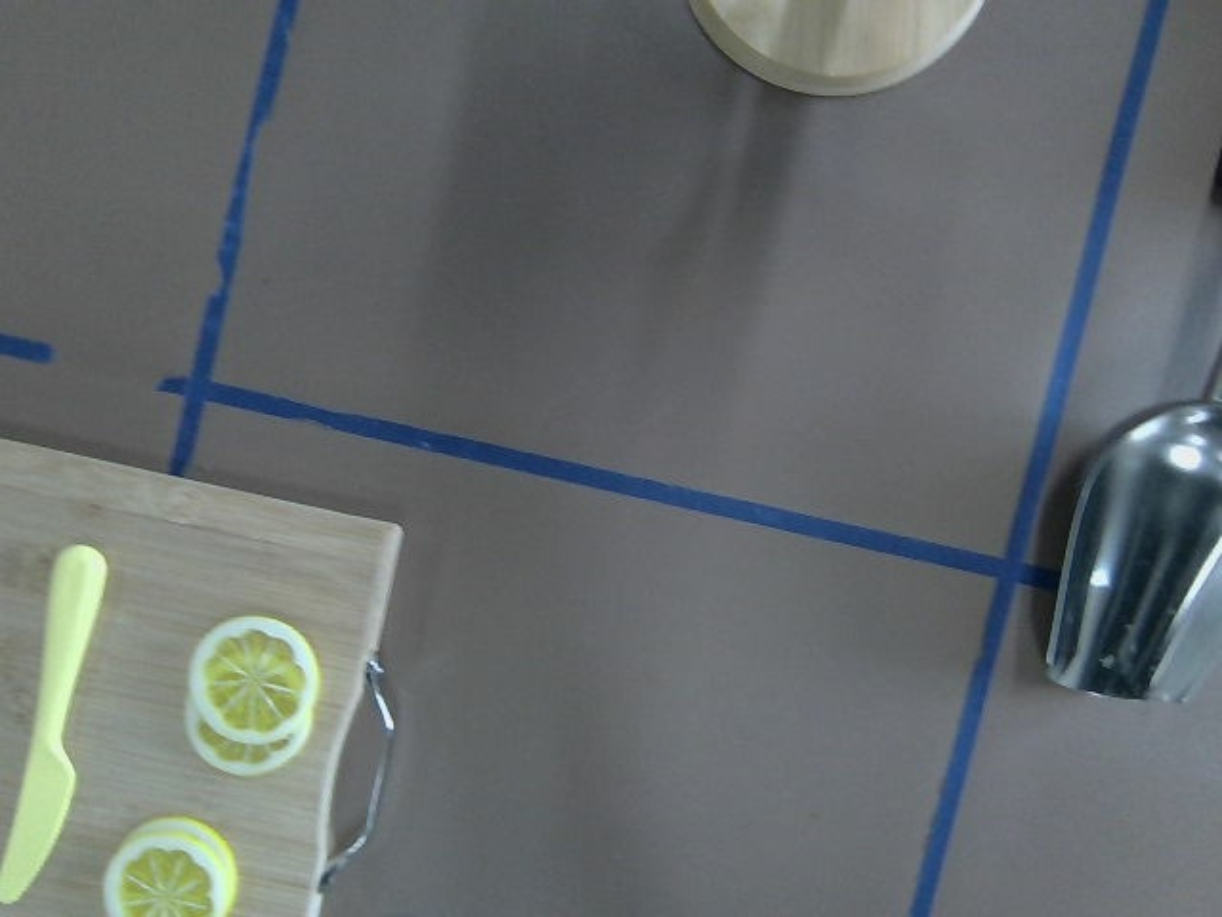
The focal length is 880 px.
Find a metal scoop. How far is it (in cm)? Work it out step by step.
Position in the image: (1138, 600)
Endpoints: (1134, 426), (1134, 698)
Apparent size = 698 - 426 = 272 px
Physical size ≈ 12.6 cm
Depth = focal length * physical size / apparent size = 880 * 12.6 / 272 = 40.8 cm
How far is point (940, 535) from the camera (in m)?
0.43
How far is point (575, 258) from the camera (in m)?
0.42
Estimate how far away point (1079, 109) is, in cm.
42.0
